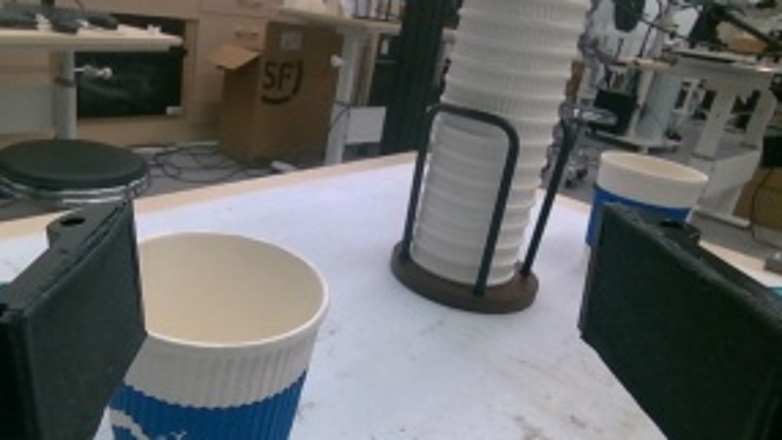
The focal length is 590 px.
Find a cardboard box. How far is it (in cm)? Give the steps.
Location: (277, 77)
Edges: (274, 23), (274, 159)
Apparent size = 159 - 23 = 136 px
Actual size ~ 61.1 cm
Depth = focal length * actual size / apparent size = 590 * 61.1 / 136 = 265.1 cm
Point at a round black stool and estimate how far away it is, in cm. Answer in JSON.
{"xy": [72, 170], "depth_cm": 117.2}
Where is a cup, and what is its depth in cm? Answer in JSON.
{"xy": [643, 181], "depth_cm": 45.0}
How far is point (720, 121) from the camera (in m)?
2.442
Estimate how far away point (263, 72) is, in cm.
259.6
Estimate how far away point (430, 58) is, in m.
1.465
